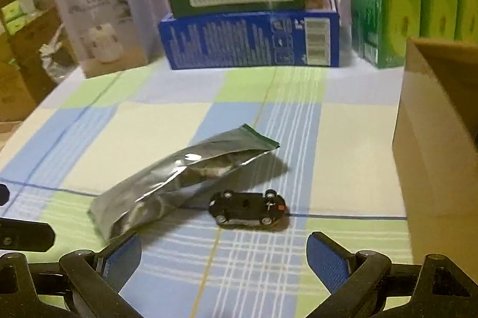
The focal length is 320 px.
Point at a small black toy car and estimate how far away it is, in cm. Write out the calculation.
Pixel: (248, 208)
Endpoints: (207, 210), (287, 208)
Size in the image = √((287 - 207)² + (210 - 208)²) = 80 px
Real size ≈ 7.0 cm
Distance = focal length × real size / size in the image = 320 × 7.0 / 80 = 28.0 cm
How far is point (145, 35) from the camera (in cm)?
54.4
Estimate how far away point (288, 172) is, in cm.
31.7
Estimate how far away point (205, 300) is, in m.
0.233
